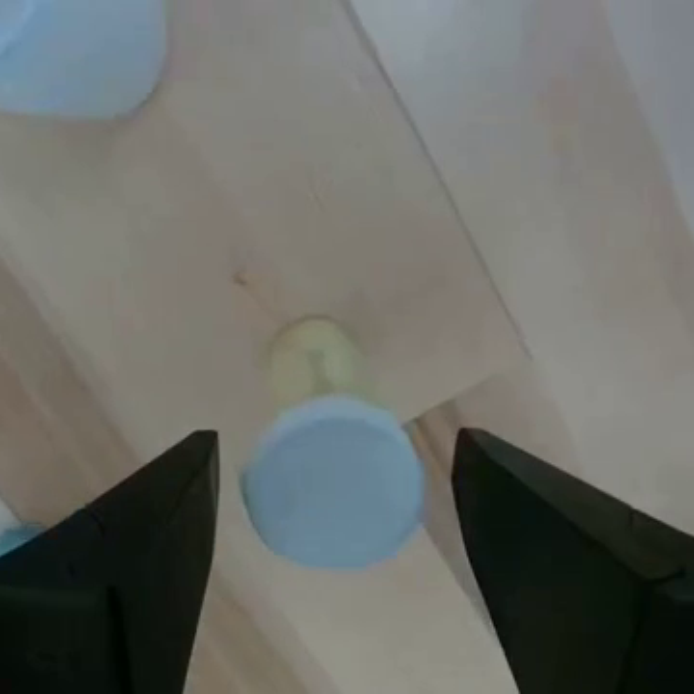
Is the width of the large pale blue cap at pixel (336, 471) greater than 6 cm?
Answer: No.
To get the large pale blue cap at pixel (336, 471) over to the pale bluish bottle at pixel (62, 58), would it have to go right or left in the image?
Answer: left
In the image, does the large pale blue cap at pixel (336, 471) appear up or down from the pale bluish bottle?
Answer: down
